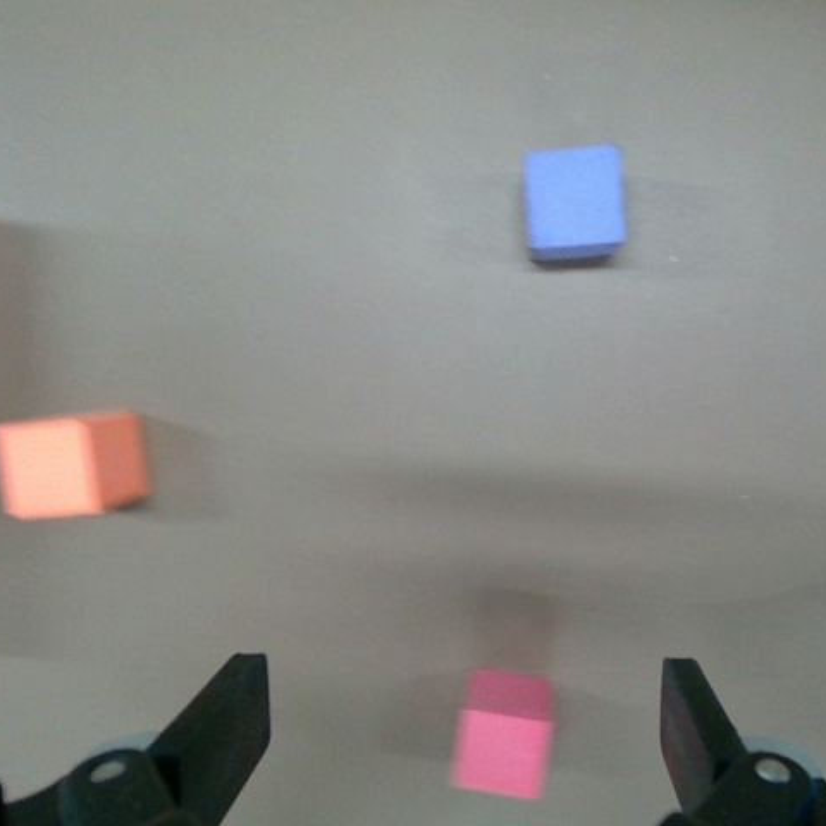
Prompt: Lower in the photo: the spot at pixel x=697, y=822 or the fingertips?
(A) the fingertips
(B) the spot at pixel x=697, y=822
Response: (B) the spot at pixel x=697, y=822

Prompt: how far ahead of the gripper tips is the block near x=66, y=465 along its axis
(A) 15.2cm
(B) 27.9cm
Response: (B) 27.9cm

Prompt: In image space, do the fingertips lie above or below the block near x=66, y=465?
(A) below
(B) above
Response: (A) below

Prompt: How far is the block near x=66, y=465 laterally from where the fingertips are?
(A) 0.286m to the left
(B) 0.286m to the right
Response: (A) 0.286m to the left

